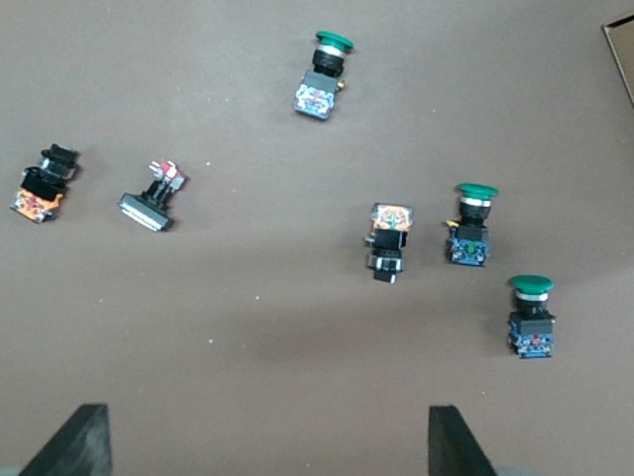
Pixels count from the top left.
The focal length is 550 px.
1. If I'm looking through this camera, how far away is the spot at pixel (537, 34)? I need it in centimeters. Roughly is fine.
approx. 54 cm
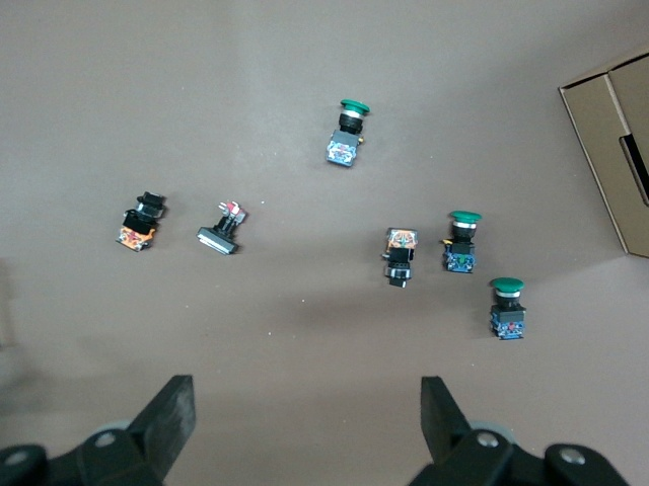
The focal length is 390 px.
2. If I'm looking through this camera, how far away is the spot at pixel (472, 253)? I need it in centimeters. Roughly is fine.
approx. 51 cm
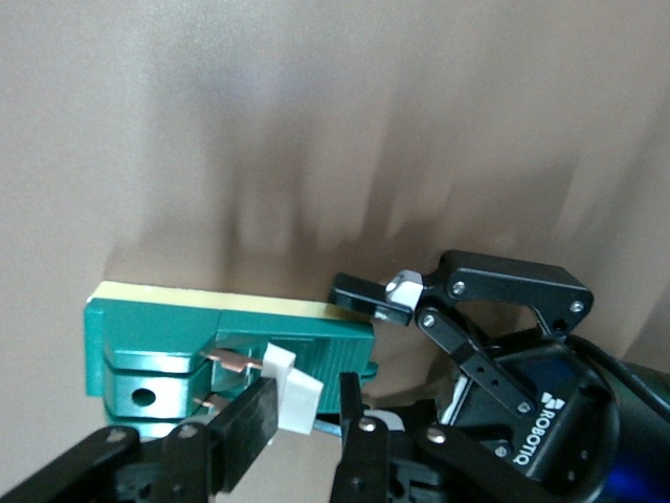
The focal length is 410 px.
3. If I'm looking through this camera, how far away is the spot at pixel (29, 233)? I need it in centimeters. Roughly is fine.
approx. 16 cm
